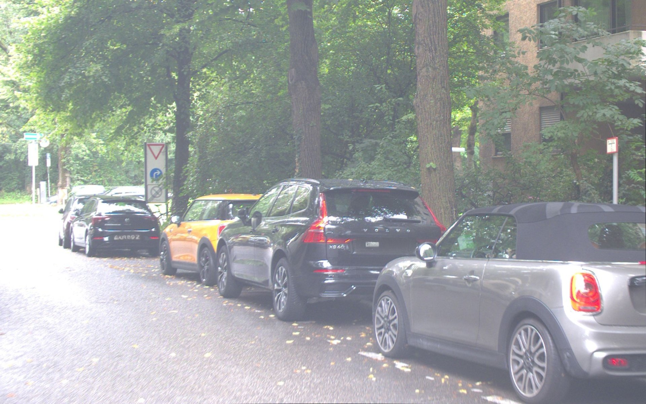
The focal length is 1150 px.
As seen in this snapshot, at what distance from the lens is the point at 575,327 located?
7795mm

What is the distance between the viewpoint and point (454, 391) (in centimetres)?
875

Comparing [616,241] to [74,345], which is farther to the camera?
[74,345]

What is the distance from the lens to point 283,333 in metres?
12.2

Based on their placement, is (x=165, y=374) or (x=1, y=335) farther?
(x=1, y=335)

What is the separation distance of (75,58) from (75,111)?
4.58 metres

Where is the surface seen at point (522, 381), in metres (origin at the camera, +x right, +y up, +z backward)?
(1.49, -1.35, -8.53)

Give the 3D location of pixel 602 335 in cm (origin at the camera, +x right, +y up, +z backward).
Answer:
(188, -91, -771)

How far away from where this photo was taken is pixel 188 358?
1023cm

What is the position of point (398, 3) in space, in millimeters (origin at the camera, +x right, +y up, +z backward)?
(1937, 4837, -28882)

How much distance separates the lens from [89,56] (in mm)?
35003

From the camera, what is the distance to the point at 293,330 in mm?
12288

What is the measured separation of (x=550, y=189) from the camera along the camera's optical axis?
19.1 m

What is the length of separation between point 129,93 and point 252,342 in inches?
953

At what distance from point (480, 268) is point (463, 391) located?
3.13 ft

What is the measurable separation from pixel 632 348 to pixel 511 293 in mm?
1044

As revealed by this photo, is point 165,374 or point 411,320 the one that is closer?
point 165,374

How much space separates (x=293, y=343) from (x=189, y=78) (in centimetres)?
2261

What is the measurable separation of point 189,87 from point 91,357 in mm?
23729

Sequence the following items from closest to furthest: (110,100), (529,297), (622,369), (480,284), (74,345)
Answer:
(622,369) → (529,297) → (480,284) → (74,345) → (110,100)

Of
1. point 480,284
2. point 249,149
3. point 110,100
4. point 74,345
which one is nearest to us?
point 480,284

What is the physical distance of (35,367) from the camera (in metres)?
9.63

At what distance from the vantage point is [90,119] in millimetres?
33833
